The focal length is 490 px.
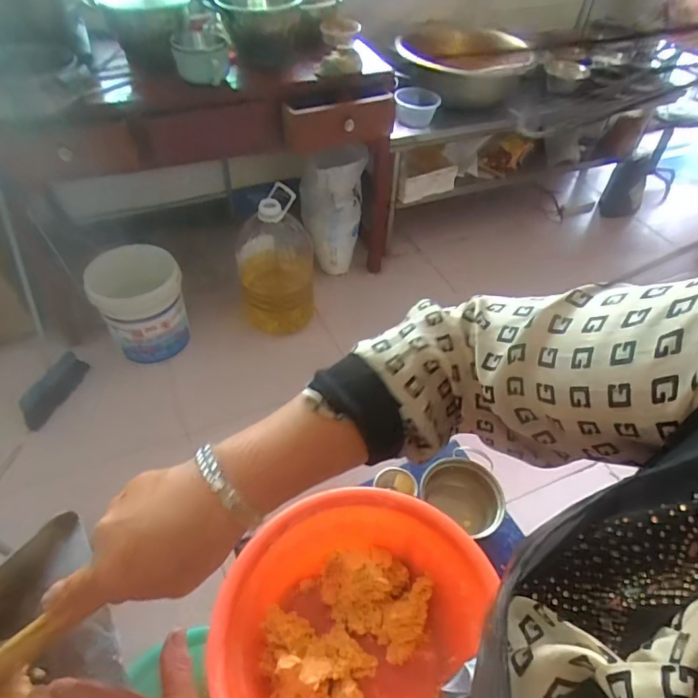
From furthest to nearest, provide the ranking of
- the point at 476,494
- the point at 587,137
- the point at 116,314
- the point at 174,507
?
the point at 587,137 > the point at 116,314 > the point at 476,494 > the point at 174,507

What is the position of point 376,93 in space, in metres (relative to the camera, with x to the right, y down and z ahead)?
(0.083, -0.772, 1.478)

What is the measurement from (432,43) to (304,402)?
2.372 m

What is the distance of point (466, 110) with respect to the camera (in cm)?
181.9

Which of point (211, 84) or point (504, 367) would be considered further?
point (211, 84)

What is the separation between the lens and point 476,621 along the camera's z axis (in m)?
0.780

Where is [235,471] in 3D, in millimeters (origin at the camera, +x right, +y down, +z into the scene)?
(-70, 76, 303)

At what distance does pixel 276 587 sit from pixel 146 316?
1.025 meters

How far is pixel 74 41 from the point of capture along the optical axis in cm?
143.7

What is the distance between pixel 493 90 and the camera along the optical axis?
1.822 metres

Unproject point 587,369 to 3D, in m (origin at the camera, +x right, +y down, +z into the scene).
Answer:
(0.132, 0.011, 0.270)

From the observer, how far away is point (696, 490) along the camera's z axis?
0.203m

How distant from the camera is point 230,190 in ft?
7.421

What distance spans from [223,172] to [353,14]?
0.836 metres

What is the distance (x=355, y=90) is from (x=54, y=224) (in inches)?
46.87

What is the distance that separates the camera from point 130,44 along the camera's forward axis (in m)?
1.348

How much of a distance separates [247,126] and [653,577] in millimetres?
1633

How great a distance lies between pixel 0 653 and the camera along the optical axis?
0.330 m

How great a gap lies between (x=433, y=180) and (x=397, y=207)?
189 mm

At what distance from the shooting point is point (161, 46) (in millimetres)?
1292

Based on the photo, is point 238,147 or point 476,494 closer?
point 476,494

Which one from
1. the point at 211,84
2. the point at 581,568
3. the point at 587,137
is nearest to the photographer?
the point at 581,568

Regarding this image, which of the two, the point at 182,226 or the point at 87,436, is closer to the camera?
the point at 87,436
